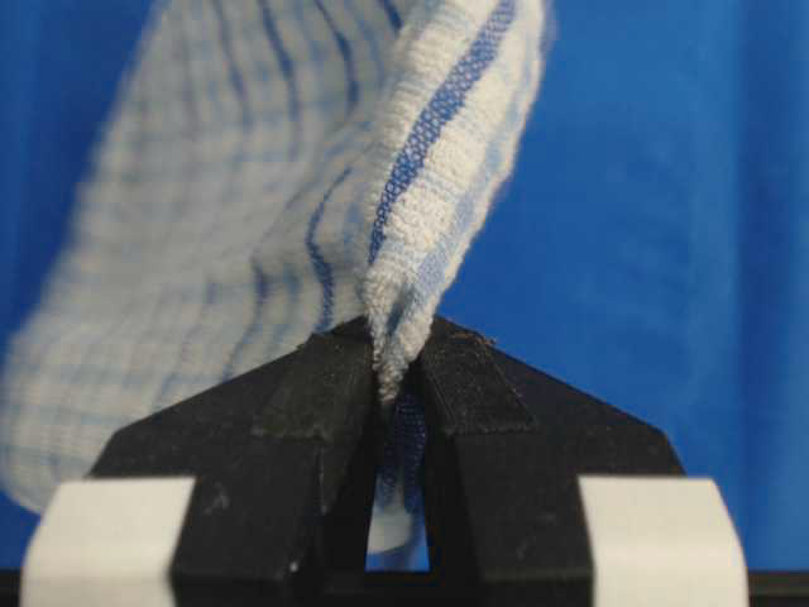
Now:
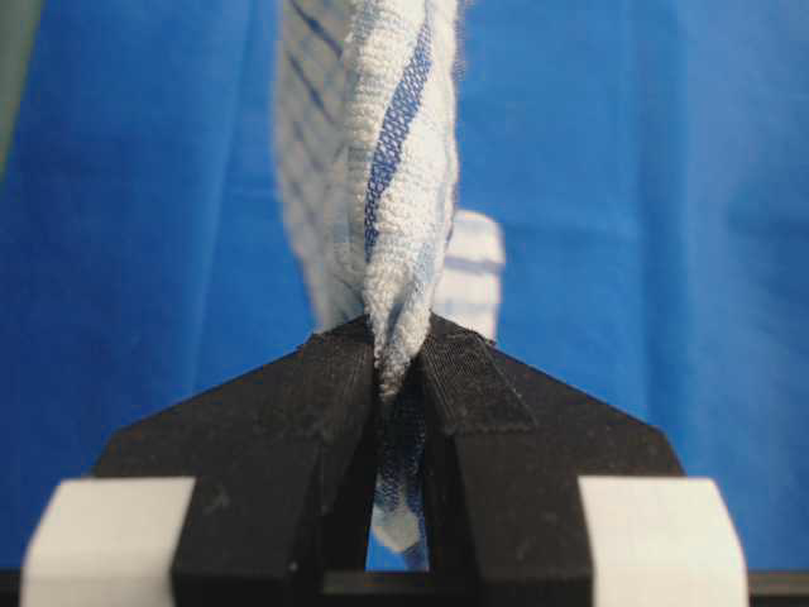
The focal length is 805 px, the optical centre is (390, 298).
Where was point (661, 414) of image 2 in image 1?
[766, 235]
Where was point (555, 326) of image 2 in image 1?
[600, 98]
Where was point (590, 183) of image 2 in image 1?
out of view
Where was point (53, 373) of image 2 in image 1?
out of view
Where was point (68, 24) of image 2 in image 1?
out of view
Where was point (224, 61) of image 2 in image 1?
out of view
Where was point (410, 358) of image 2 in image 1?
moved
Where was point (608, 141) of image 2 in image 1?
out of view
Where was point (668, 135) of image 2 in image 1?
out of view
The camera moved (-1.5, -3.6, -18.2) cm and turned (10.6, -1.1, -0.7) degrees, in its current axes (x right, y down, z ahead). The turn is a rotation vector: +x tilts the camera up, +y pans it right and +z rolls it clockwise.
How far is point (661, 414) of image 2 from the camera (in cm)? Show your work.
In image 1: (766, 235)
Lens distortion: small
Corrected for the turn = (766, 235) rotated by (-10.6, 1.1, 0.7) degrees = (786, 389)
Shift in x = 786 − 661 = 125 px
Pixels from centre = 786 − 390 = 396 px
Depth = (focal length × move right − pixels from centre × move ahead) ÷ shift = (805 × (-1.5) − 396 × (-18.2)) ÷ 125 = (-1207.5 − (-7207.2)) ÷ 125 = 5999.7 ÷ 125 = 48.0 cm
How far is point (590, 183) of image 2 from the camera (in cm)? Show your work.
In image 1: out of view, so can't triangulate
Depth by eye ≈ 53.3 cm
